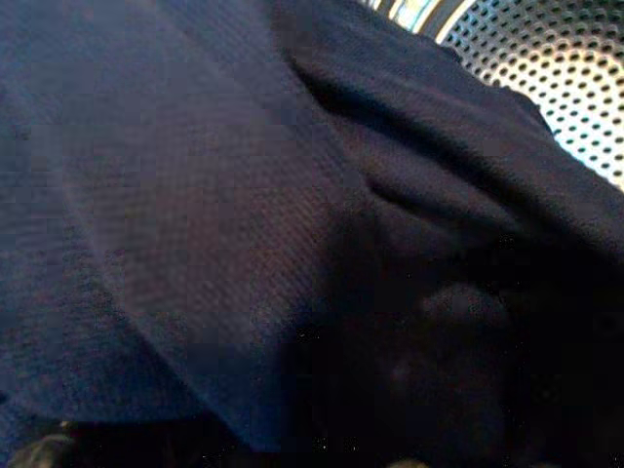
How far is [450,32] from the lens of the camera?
0.424m

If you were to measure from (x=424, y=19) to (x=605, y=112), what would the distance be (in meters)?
0.208

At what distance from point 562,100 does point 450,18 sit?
0.144 m

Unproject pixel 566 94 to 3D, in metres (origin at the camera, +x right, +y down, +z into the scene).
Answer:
(0.263, -0.139, 0.404)

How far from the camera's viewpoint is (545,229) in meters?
0.070

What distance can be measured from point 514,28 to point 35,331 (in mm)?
499

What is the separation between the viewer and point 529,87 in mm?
410

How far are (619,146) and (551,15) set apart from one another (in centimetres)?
15.2

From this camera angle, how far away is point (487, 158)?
0.060 m

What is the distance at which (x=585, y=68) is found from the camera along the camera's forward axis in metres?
0.397

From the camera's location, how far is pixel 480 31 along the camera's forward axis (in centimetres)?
42.6

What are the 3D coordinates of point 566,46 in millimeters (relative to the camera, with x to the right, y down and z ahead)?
(258, -184, 397)

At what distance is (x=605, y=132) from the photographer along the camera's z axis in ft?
1.321

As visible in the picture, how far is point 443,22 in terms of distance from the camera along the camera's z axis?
42.0 centimetres

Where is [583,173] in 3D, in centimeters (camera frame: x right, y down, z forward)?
(4.5, -0.9, 6.5)

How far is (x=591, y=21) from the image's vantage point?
15.50 inches
